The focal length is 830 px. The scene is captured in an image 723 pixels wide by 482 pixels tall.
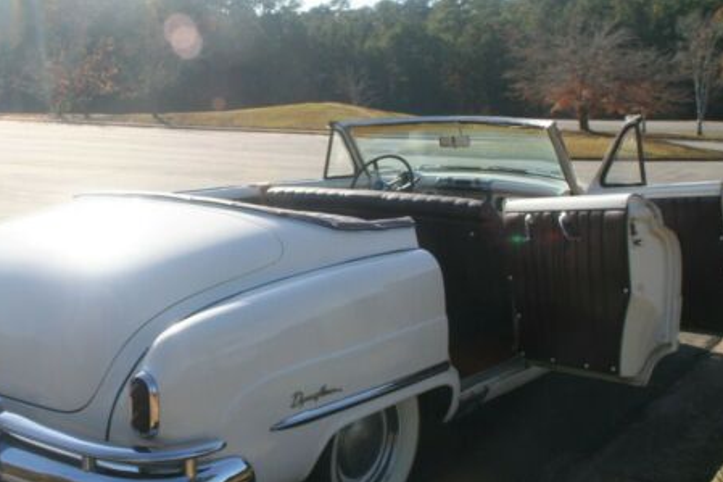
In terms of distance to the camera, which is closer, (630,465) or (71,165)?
(630,465)

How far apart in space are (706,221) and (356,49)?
238ft

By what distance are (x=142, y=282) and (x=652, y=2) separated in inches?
2807

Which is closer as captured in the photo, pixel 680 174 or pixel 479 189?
pixel 479 189

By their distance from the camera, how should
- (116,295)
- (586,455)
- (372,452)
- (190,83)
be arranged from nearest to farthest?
(116,295) < (372,452) < (586,455) < (190,83)

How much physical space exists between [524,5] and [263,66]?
79.7 feet

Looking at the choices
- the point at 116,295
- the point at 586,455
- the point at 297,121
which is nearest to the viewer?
the point at 116,295

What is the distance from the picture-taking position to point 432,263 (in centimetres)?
317

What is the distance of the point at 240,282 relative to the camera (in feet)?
8.88

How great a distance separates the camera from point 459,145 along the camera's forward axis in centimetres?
501

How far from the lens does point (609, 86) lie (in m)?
34.7

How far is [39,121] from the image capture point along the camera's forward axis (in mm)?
44258

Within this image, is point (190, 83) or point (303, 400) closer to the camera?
point (303, 400)

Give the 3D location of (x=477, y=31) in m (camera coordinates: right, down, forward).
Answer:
(9.78, -17.72, 71.14)

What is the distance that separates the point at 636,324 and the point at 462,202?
0.88 metres

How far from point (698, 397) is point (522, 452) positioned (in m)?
1.33

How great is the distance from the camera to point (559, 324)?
3.65 m

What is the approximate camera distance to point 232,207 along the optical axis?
10.7 feet

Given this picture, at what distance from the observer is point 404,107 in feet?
238

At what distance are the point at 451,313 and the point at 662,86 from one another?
113ft

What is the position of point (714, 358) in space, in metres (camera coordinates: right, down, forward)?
(2.20, 0.73, 5.34)

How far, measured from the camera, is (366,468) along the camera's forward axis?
3201 millimetres

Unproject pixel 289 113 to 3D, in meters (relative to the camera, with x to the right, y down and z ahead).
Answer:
(-3.66, -6.42, 41.93)
